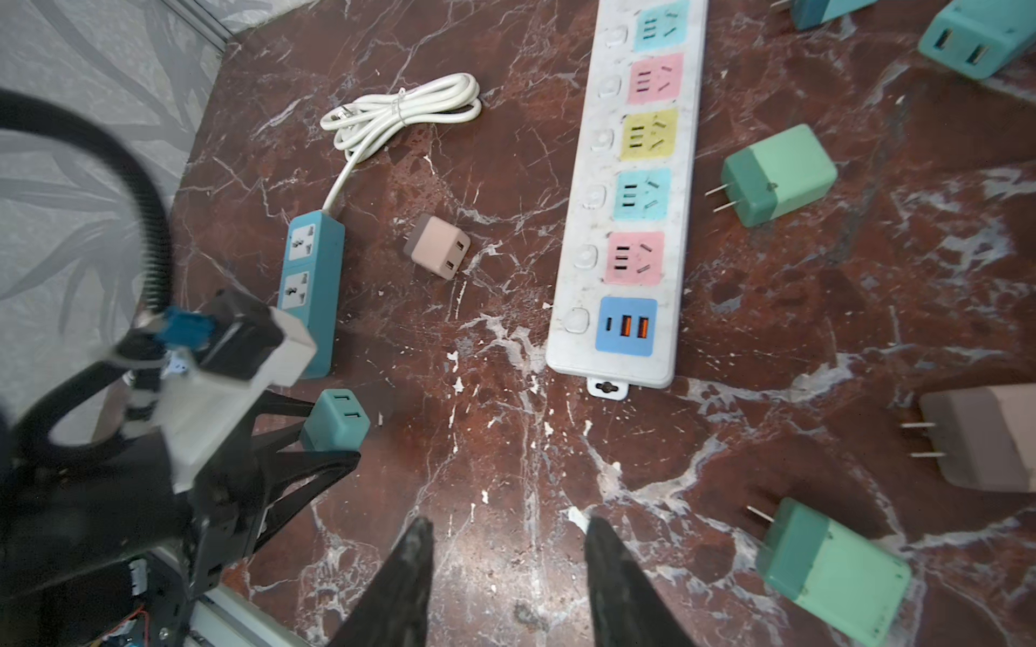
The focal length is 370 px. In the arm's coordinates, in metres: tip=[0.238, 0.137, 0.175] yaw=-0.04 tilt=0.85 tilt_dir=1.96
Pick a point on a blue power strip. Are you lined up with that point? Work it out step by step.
Blue power strip: at (314, 246)
Spot straight below the gripper: (609, 475)
Offset right in the picture ≈ -0.270 m
Offset up in the picture ≈ 0.198 m
Picture right, in the arm's axes = (cos(yaw), sin(yaw)) = (cos(-0.04), sin(-0.04)) = (0.999, -0.040)
Picture up, in the arm's axes = (-sin(yaw), cos(yaw)) = (0.040, 0.999)
Move = offset right × picture right + offset up × picture up = -0.270 × (0.999, -0.040) + 0.198 × (0.040, 0.999) = (-0.262, 0.209) m
New position = tip + move = (0.238, 0.137) + (-0.262, 0.209) = (-0.024, 0.346) m
Distance to move = √((-0.262)² + 0.209²) = 0.335 m
Lined up (within 0.02 m)? 0.335 ≥ 0.02, so no
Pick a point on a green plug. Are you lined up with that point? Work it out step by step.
Green plug: at (818, 562)
Spot straight below the gripper: (609, 475)
Offset right in the picture ≈ 0.098 m
Offset up in the picture ≈ -0.032 m
Picture right, in the arm's axes = (cos(yaw), sin(yaw)) = (cos(-0.04), sin(-0.04)) = (0.999, -0.040)
Picture up, in the arm's axes = (-sin(yaw), cos(yaw)) = (0.040, 0.999)
Move = offset right × picture right + offset up × picture up = 0.098 × (0.999, -0.040) + (-0.032) × (0.040, 0.999) = (0.097, -0.036) m
New position = tip + move = (0.238, 0.137) + (0.097, -0.036) = (0.335, 0.101) m
Distance to move = √(0.097² + (-0.036)²) = 0.103 m
Lined up (within 0.02 m)? 0.103 ≥ 0.02, so no
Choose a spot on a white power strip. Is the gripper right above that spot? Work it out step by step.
White power strip: at (613, 333)
Spot straight below the gripper: (609, 475)
Offset right in the picture ≈ 0.014 m
Offset up in the picture ≈ 0.082 m
Picture right, in the arm's axes = (cos(yaw), sin(yaw)) = (cos(-0.04), sin(-0.04)) = (0.999, -0.040)
Picture up, in the arm's axes = (-sin(yaw), cos(yaw)) = (0.040, 0.999)
Move = offset right × picture right + offset up × picture up = 0.014 × (0.999, -0.040) + 0.082 × (0.040, 0.999) = (0.017, 0.081) m
New position = tip + move = (0.238, 0.137) + (0.017, 0.081) = (0.255, 0.218) m
Distance to move = √(0.017² + 0.081²) = 0.083 m
Lined up (within 0.02 m)? 0.083 ≥ 0.02, so no
